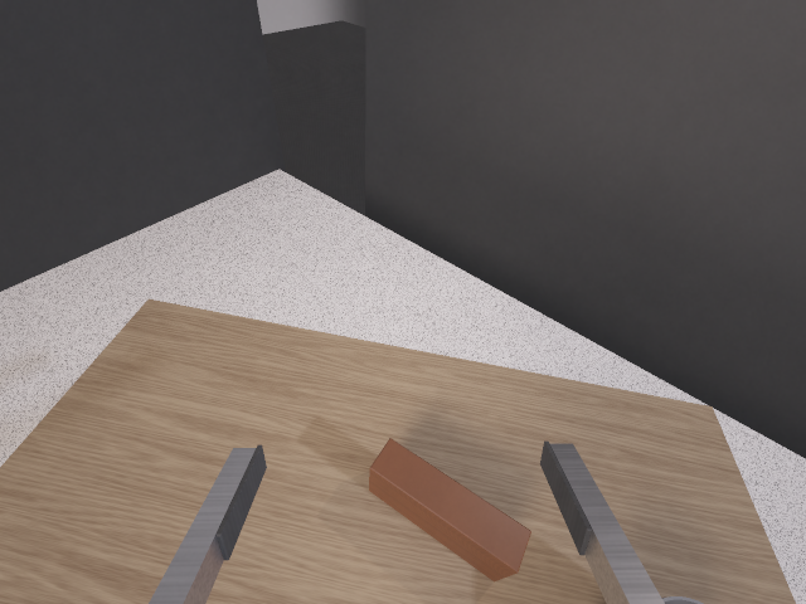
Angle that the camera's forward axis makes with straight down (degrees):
42
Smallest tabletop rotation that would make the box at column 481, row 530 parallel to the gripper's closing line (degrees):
33
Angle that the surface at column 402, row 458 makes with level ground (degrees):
0
